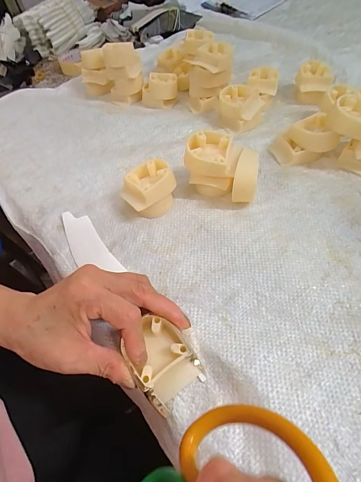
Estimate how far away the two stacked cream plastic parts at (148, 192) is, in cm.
31.3
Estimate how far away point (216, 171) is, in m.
0.29
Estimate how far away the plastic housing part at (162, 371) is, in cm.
21.3
